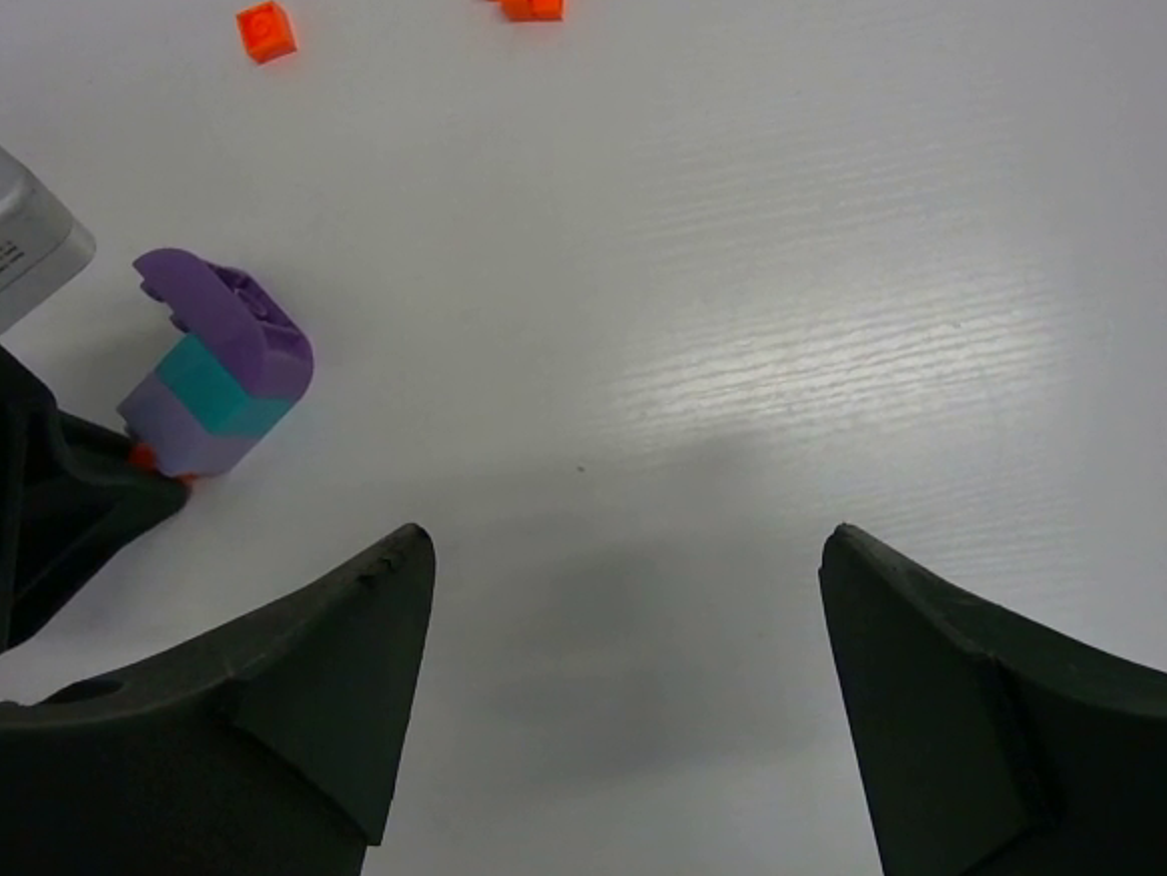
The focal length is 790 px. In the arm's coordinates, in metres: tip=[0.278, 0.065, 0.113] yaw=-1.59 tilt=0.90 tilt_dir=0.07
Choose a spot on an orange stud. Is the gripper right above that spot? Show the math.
Orange stud: at (261, 25)
Going straight down, the gripper lands at: (671, 504)
Error right in the picture ≈ -0.148 m
Error up in the picture ≈ 0.177 m
Picture right, in the arm's axes = (cos(yaw), sin(yaw)) = (cos(-1.59), sin(-1.59)) = (-0.019, -1.000)
Picture up, in the arm's axes = (-sin(yaw), cos(yaw)) = (1.000, -0.019)
Move = error right * picture right + error up * picture up = -0.148 * (-0.019, -1.000) + 0.177 * (1.000, -0.019) = (0.180, 0.145) m
Target = tip + move = (0.278, 0.065) + (0.180, 0.145) = (0.458, 0.210) m
Distance to move = sqrt(0.180^2 + 0.145^2) = 0.231 m
Lined up (within 0.02 m)? 0.231 >= 0.02, so no
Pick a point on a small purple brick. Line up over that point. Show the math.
Small purple brick: at (155, 415)
Going straight down, the gripper lands at: (671, 504)
Error right in the picture ≈ -0.172 m
Error up in the picture ≈ 0.032 m
Picture right, in the arm's axes = (cos(yaw), sin(yaw)) = (cos(-1.59), sin(-1.59)) = (-0.019, -1.000)
Picture up, in the arm's axes = (-sin(yaw), cos(yaw)) = (1.000, -0.019)
Move = error right * picture right + error up * picture up = -0.172 * (-0.019, -1.000) + 0.032 * (1.000, -0.019) = (0.035, 0.171) m
Target = tip + move = (0.278, 0.065) + (0.035, 0.171) = (0.313, 0.236) m
Distance to move = sqrt(0.035^2 + 0.171^2) = 0.175 m
Lined up already (within 0.02 m)? 0.175 >= 0.02, so no
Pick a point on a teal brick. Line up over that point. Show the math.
Teal brick: at (195, 375)
Going straight down, the gripper lands at: (671, 504)
Error right in the picture ≈ -0.157 m
Error up in the picture ≈ 0.045 m
Picture right, in the arm's axes = (cos(yaw), sin(yaw)) = (cos(-1.59), sin(-1.59)) = (-0.019, -1.000)
Picture up, in the arm's axes = (-sin(yaw), cos(yaw)) = (1.000, -0.019)
Move = error right * picture right + error up * picture up = -0.157 * (-0.019, -1.000) + 0.045 * (1.000, -0.019) = (0.048, 0.156) m
Target = tip + move = (0.278, 0.065) + (0.048, 0.156) = (0.326, 0.221) m
Distance to move = sqrt(0.048^2 + 0.156^2) = 0.163 m
Lined up already (within 0.02 m)? 0.163 >= 0.02, so no
